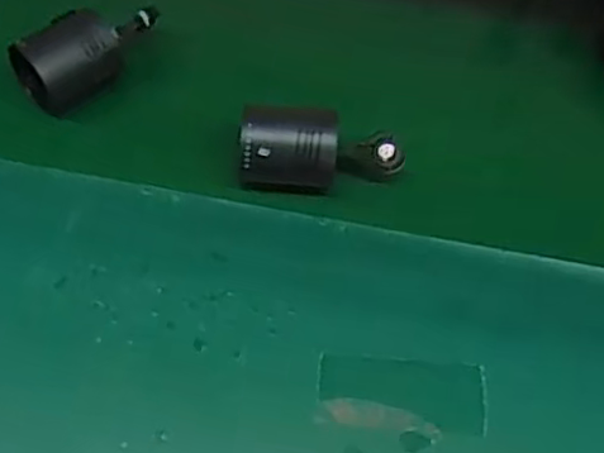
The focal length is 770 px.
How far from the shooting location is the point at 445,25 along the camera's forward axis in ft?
3.66

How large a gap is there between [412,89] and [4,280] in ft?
2.58

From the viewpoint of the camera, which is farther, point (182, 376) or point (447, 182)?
point (447, 182)

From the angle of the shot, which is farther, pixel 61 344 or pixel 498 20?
pixel 498 20

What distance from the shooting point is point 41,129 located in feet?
1.92

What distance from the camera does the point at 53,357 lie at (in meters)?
0.47

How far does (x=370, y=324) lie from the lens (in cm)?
49.9

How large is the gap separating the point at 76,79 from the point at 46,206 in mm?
105

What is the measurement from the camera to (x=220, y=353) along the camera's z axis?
0.47 m

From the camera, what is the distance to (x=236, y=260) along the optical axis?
51.3cm

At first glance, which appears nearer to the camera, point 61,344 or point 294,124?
point 61,344

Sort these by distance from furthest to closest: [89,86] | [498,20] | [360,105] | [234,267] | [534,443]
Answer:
[360,105]
[498,20]
[89,86]
[234,267]
[534,443]

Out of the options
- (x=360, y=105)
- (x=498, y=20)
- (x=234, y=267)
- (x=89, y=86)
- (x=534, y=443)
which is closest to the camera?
(x=534, y=443)

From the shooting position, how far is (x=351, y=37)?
3.843ft

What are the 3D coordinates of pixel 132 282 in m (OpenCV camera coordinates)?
(-0.110, 0.036, 0.494)

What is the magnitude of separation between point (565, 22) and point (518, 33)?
63 millimetres

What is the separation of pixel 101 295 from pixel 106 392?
6.6 centimetres

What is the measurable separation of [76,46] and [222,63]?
0.66 m

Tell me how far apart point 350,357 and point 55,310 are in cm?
19.0

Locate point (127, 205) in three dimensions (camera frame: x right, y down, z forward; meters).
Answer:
(-0.119, -0.014, 0.522)

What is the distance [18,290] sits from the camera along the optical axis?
1.620 feet

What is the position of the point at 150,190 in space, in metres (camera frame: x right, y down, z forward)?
(-0.107, -0.025, 0.537)

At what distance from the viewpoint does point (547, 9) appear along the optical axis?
1.04 meters
